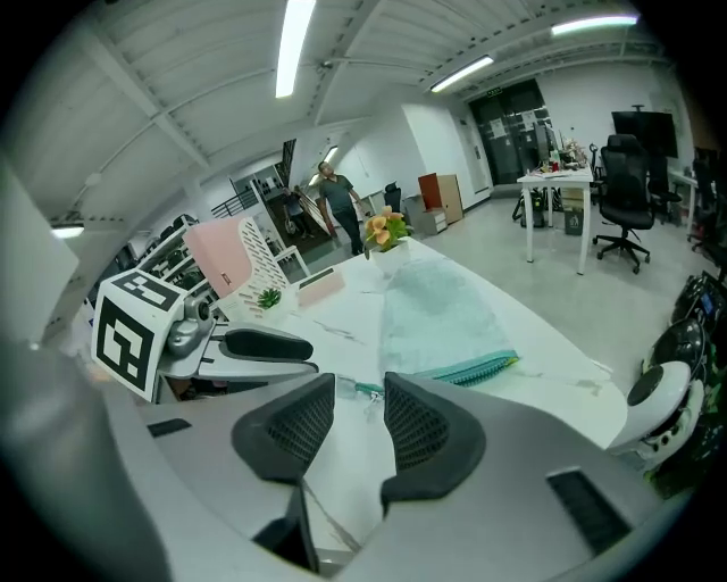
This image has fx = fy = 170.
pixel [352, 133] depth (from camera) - 3.3 meters
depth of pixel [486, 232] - 2.1 meters
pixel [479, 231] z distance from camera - 2.2 meters
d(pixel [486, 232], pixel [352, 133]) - 3.7 meters
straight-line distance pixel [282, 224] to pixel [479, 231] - 4.6 meters
